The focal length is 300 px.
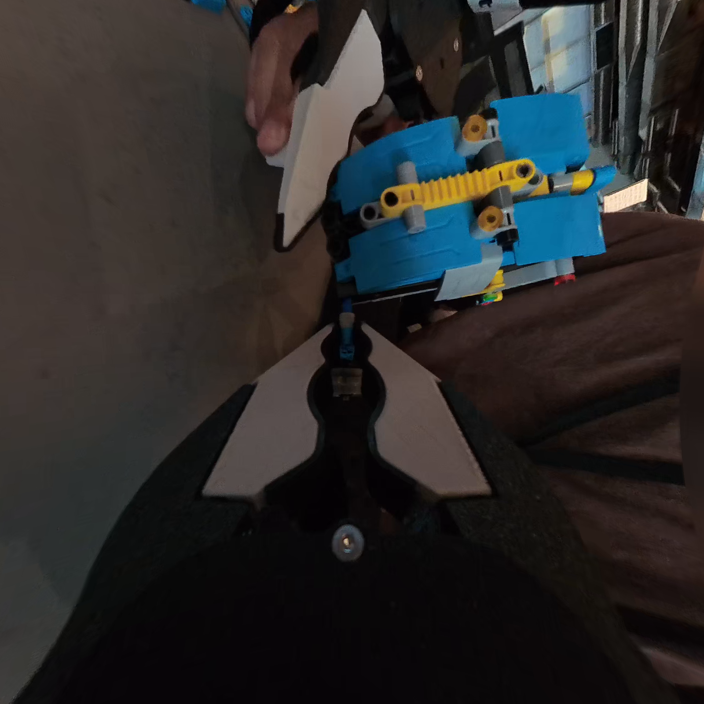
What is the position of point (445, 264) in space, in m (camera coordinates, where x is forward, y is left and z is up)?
(0.116, -0.037, 0.034)

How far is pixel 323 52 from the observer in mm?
117

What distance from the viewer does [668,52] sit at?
354.0 centimetres

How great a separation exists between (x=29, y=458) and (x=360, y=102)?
0.19 metres

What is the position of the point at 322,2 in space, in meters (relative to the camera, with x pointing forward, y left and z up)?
(0.117, 0.012, 0.138)

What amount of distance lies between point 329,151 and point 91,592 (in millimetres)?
153

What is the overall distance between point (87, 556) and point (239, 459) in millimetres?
91

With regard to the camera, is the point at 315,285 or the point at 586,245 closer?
the point at 586,245

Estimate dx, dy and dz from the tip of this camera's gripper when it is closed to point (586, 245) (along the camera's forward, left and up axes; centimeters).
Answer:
(-3.4, -9.4, 2.8)

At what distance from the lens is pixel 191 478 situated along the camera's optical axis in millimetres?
66

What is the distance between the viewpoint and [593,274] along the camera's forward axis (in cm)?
30.5

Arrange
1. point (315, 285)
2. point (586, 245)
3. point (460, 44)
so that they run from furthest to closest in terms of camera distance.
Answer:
point (315, 285)
point (460, 44)
point (586, 245)

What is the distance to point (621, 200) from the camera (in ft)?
9.17

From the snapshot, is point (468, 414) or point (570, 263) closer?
point (468, 414)

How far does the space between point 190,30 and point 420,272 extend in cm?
23.6

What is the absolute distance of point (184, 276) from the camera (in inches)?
6.19

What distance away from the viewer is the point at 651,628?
20.1 cm

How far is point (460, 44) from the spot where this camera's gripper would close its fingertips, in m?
0.17

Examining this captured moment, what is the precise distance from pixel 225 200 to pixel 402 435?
0.19 meters

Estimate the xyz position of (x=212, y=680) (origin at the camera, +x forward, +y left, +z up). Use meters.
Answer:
(0.038, 0.018, -0.042)

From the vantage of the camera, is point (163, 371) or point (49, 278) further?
point (163, 371)

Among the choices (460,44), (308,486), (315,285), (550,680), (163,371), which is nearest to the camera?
(550,680)

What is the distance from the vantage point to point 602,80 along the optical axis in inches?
182.78

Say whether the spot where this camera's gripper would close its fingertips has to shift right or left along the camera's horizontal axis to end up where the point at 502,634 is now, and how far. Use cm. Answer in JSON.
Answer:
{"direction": "right", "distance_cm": 2.1}

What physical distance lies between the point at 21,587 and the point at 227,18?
1.170ft

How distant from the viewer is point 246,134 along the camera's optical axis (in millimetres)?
219

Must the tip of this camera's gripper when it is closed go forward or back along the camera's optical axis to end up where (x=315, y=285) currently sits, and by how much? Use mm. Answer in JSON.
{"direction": "forward", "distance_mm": 101}
